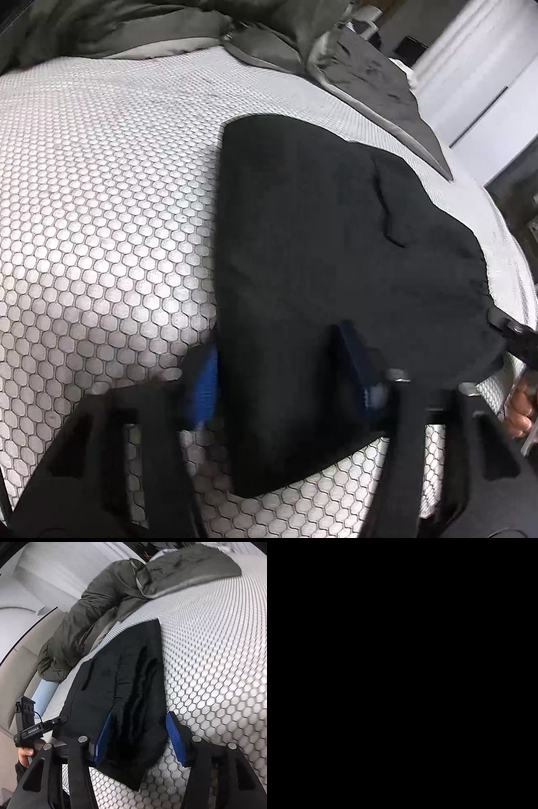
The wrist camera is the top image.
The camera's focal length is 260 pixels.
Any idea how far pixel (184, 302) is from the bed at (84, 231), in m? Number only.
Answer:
0.076
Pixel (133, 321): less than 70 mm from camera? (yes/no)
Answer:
no
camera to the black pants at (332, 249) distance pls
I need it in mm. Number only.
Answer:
151
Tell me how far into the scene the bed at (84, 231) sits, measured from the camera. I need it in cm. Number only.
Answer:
11.9
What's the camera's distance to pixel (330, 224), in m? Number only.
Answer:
0.158
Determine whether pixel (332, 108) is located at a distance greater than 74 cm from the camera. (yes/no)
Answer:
no
